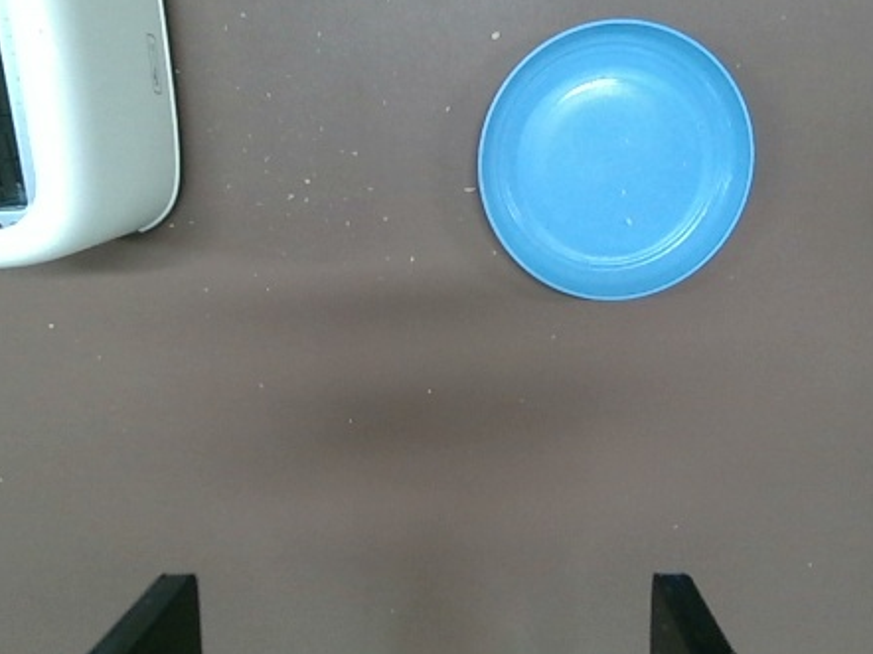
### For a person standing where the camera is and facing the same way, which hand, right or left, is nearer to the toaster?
left

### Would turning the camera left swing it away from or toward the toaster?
toward

